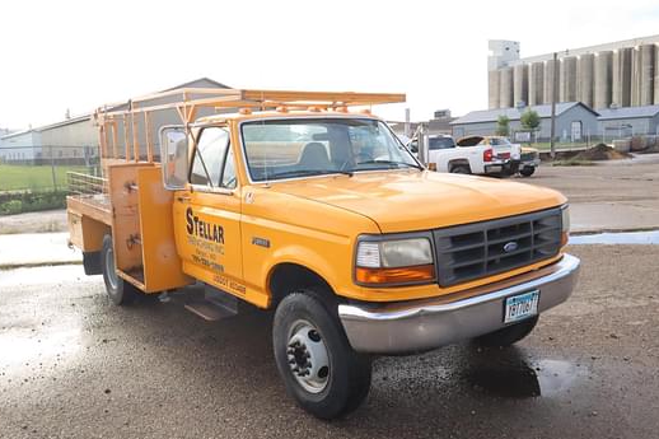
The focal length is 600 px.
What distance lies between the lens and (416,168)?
528cm

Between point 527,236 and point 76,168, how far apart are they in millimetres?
20537

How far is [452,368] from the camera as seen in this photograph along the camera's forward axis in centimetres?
475

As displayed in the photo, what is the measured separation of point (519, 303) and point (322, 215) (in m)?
1.38

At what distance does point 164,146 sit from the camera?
4.88 metres

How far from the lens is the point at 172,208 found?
5.54m

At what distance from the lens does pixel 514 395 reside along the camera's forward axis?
166 inches

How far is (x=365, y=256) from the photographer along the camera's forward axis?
3.43 meters

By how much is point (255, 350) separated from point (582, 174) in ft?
78.5

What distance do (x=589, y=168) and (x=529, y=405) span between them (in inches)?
1167

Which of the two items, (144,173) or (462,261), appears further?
(144,173)

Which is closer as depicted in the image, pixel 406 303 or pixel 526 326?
pixel 406 303

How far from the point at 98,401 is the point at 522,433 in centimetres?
290

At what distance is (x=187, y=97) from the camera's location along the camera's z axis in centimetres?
540

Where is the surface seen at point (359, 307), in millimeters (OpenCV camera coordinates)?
(175, 514, 3549)

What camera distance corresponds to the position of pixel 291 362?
13.4 feet

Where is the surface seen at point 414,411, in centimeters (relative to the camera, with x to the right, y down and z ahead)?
(56, 128, 404)

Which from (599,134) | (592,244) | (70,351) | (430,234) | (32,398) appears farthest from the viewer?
(599,134)

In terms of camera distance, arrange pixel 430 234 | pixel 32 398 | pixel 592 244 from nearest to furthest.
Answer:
pixel 430 234, pixel 32 398, pixel 592 244

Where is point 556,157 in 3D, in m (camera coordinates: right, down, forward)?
(15.18, -4.17, 40.38)

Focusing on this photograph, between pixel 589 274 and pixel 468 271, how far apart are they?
4.43 m

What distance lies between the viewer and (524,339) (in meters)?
5.33

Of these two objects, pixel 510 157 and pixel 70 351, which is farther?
pixel 510 157
